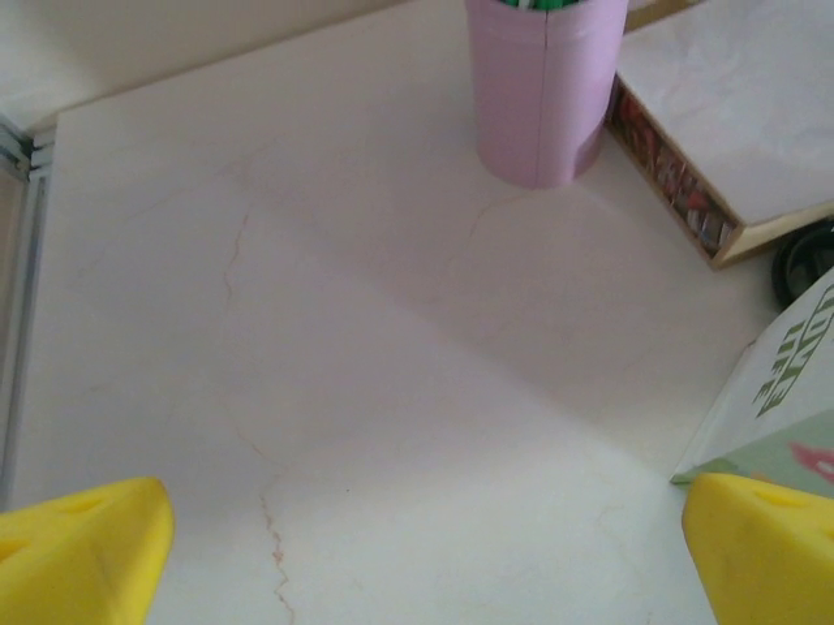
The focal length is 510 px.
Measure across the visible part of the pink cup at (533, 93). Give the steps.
True size ≈ 9.6 cm
Opposite edges: (474, 93), (610, 93)
Size in pixels = 610 − 474 = 136 px
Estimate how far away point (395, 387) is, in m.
0.366
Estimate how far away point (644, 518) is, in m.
0.305
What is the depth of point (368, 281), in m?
0.407
